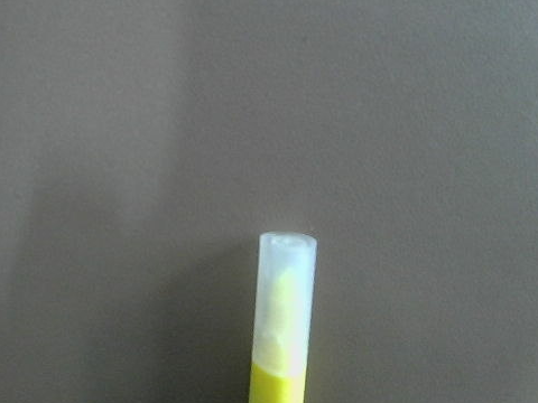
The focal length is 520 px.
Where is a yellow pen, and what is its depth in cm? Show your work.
Location: (286, 256)
Edges: (255, 319), (310, 323)
Size in pixels = sqrt((310 - 255)**2 + (323 - 319)**2) = 55 px
Actual size ~ 1.5 cm
Distance = focal length * actual size / size in pixels = 520 * 1.5 / 55 = 14.2 cm
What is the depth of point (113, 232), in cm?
15.0
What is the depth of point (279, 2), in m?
0.14
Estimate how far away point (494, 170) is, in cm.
14.9
